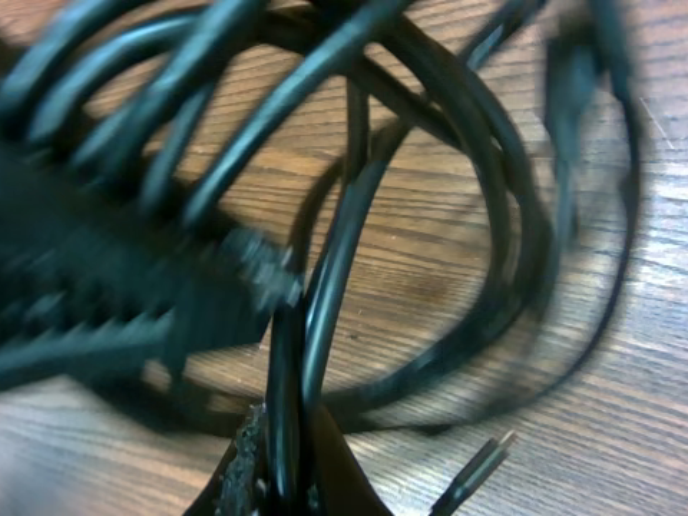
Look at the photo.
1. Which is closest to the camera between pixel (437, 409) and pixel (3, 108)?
Pixel (3, 108).
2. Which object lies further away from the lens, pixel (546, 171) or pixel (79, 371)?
Pixel (546, 171).
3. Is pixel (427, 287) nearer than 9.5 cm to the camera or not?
No.
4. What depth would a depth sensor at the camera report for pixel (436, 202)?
23.0 cm.
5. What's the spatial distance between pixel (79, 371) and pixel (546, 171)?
20.0 cm.
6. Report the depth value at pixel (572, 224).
20.6 cm.
